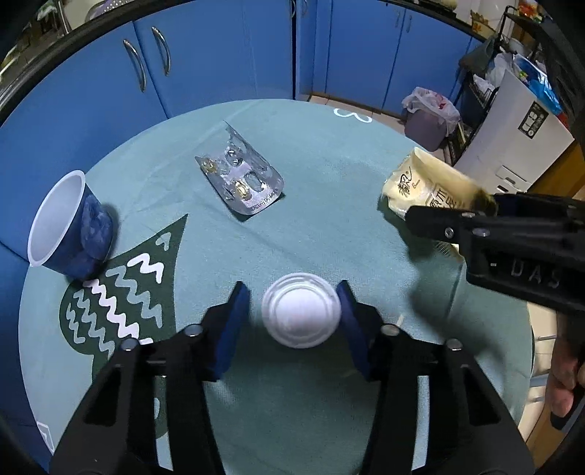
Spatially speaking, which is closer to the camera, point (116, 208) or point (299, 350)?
point (299, 350)

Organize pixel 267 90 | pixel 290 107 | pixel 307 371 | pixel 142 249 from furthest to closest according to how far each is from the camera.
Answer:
pixel 267 90 > pixel 290 107 > pixel 142 249 > pixel 307 371

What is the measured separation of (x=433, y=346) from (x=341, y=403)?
0.063 metres

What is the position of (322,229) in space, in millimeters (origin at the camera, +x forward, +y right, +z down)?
(143, 19, -3)

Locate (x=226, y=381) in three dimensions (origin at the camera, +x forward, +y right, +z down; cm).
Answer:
(10.0, -3.6, 8.0)

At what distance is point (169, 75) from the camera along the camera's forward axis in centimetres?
30.6

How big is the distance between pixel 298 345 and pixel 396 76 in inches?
54.47

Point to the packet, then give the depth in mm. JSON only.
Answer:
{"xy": [413, 183], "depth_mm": 131}

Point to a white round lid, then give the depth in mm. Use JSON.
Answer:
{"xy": [302, 314], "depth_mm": 114}

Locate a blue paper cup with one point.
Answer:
(70, 227)

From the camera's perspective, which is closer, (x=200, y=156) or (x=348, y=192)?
(x=348, y=192)

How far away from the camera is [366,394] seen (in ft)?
0.312

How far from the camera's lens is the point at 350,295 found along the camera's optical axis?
100 millimetres

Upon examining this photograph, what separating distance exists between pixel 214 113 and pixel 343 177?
6.56 inches

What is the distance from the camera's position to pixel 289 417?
91mm

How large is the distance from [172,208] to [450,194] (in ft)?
0.650

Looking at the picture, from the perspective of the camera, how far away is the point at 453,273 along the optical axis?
12.5 centimetres

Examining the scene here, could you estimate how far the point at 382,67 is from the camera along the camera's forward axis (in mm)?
923

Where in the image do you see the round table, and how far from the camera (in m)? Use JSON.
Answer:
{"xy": [329, 146], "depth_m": 0.182}

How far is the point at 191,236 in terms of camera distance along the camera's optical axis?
0.468ft

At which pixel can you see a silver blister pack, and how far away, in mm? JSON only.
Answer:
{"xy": [241, 183], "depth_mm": 156}

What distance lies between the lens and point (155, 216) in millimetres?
152
